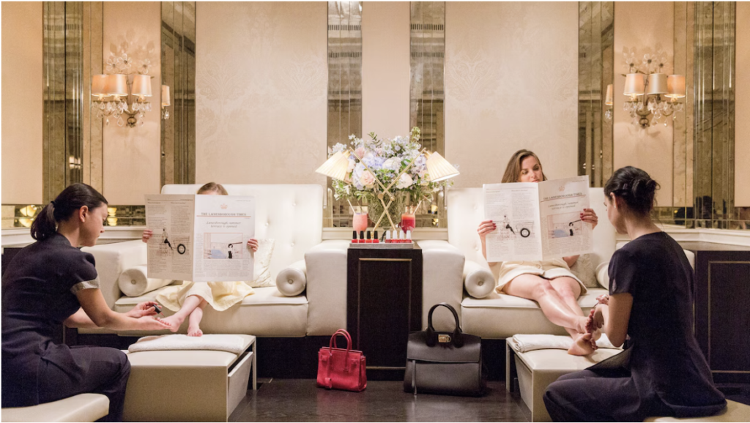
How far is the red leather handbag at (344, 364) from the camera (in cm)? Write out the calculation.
Edges: (341, 328), (341, 390)
Real size ≈ 32.5 cm
Apparent size = 390 - 328 = 62 px
Focal length ≈ 500 px
Depth = focal length * real size / apparent size = 500 * 32.5 / 62 = 262.1 cm
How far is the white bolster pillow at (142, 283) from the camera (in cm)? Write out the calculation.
Edges: (127, 296), (171, 279)
Real size ≈ 26.2 cm
Apparent size = sqrt((171 - 127)^2 + (296 - 279)^2) = 47 px
Depth = focal length * real size / apparent size = 500 * 26.2 / 47 = 278.7 cm
